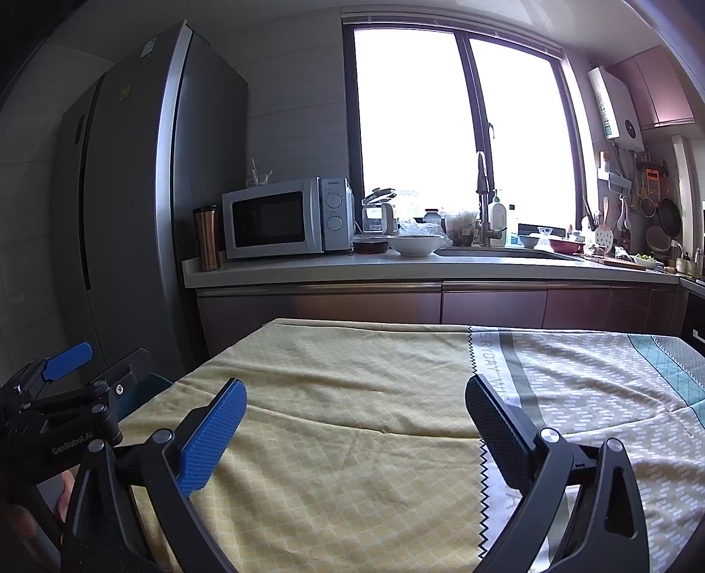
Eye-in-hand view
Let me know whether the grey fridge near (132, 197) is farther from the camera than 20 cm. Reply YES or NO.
YES.
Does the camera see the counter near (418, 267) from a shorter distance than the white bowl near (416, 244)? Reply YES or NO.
YES.
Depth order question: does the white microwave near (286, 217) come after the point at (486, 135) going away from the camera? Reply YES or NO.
NO.
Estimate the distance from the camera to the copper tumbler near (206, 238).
71.5 cm.
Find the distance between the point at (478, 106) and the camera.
103.4 cm.
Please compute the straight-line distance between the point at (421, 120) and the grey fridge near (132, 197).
129.2 cm.
